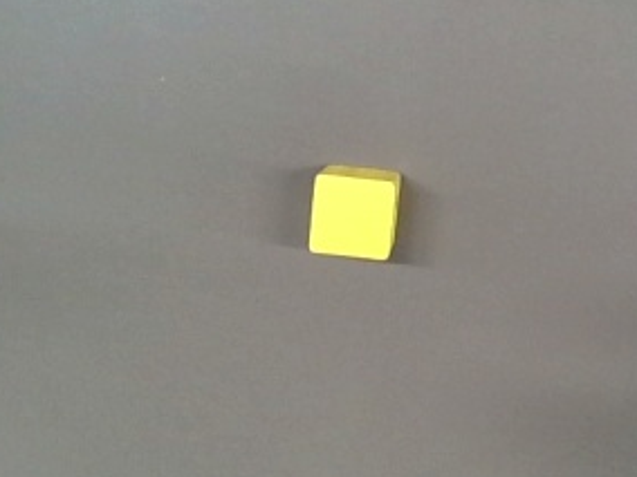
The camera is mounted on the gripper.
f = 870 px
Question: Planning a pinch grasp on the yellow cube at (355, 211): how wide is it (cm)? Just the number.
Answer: 5.2

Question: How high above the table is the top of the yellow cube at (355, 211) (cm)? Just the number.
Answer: 4.9

